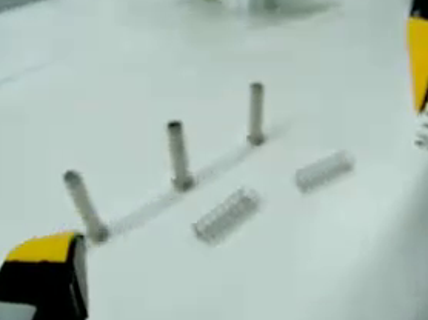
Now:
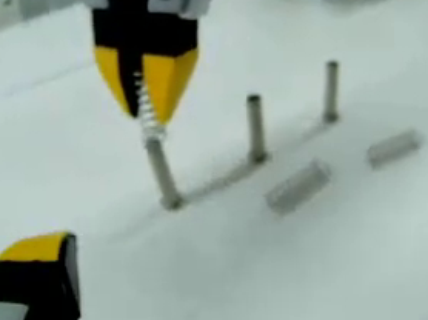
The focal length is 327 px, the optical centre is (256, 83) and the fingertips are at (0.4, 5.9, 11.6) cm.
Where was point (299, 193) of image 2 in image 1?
[227, 222]
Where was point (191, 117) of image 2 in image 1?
[113, 141]
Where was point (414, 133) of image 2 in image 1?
[345, 154]
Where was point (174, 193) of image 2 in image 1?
[98, 224]
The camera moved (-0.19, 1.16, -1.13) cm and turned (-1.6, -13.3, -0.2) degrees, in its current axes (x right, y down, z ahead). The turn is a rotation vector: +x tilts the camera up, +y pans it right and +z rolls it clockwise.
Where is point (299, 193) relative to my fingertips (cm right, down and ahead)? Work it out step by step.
In image 1: (227, 222)
Lens distortion: too large to triangulate
Estimated depth: about 22.7 cm
Right of the camera: about 3.1 cm
Down from the camera: about 8.0 cm
Offset = (right, down, depth) - fingertips = (3.1, 8.0, 22.7) - (0.4, 5.9, 11.6) = (2.7, 2.1, 11.1) cm
Between the fingers? no
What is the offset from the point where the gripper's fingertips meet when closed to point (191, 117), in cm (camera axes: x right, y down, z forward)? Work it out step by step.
In image 1: (113, 141)
Lens distortion: too large to triangulate
Estimated depth: about 32.6 cm
Right of the camera = (x - centre x) * depth / focal length = (191 - 256) * 32.6 / 327 = -6.5 cm
Down from the camera = (y - centre y) * depth / focal length = (117 - 83) * 32.6 / 327 = 3.4 cm
Offset = (right, down, depth) - fingertips = (-6.5, 3.4, 32.6) - (0.4, 5.9, 11.6) = (-6.9, -2.5, 21.0) cm
Between the fingers? no
